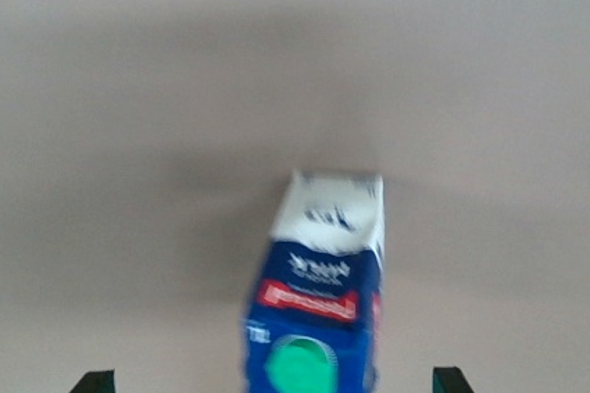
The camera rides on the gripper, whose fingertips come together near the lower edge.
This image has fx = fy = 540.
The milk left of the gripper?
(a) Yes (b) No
b
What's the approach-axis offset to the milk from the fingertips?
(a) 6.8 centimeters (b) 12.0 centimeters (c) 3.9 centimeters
b
